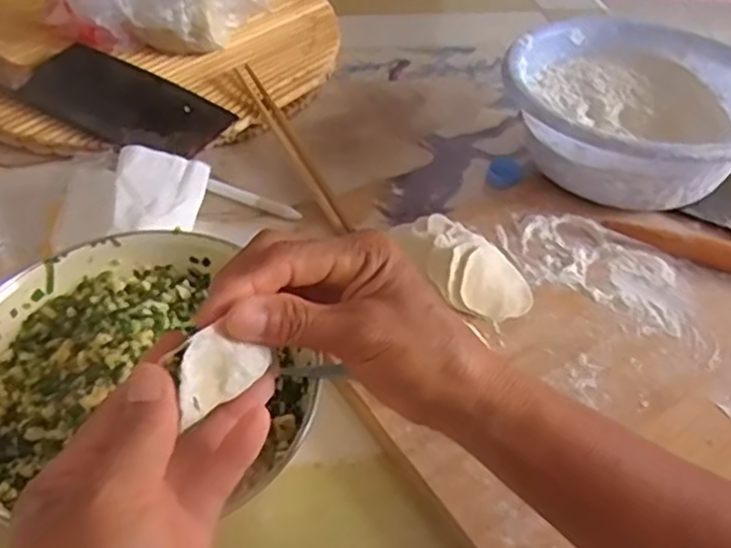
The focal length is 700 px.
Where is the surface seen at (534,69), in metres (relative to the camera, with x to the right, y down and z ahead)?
(0.156, -0.189, 0.650)

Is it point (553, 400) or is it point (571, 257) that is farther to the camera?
point (571, 257)

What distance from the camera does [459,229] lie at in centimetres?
54.3

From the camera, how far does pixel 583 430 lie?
299mm

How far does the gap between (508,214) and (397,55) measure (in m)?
0.299

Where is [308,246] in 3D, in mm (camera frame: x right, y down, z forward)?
(-23, -11, 287)

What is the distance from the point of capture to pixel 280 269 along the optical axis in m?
0.282

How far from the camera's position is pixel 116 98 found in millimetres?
658

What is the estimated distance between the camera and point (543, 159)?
2.063 feet

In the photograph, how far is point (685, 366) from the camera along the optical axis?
500 mm

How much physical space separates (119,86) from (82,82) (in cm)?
3.3

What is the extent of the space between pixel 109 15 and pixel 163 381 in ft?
1.819

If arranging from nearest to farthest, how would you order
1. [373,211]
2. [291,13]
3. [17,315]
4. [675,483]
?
[675,483] < [17,315] < [373,211] < [291,13]

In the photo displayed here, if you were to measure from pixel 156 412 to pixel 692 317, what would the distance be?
43.8 cm

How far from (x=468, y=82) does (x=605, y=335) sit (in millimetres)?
373

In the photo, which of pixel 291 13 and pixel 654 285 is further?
pixel 291 13

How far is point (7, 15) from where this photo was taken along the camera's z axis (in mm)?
755

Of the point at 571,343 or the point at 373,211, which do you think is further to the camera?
the point at 373,211

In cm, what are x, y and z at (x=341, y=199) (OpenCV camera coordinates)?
(-2.1, -6.6, 61.8)

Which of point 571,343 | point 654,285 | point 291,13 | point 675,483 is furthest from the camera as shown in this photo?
point 291,13

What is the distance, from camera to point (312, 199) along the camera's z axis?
0.612 meters

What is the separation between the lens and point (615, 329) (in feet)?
1.682

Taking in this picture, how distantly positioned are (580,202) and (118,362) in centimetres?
40.6
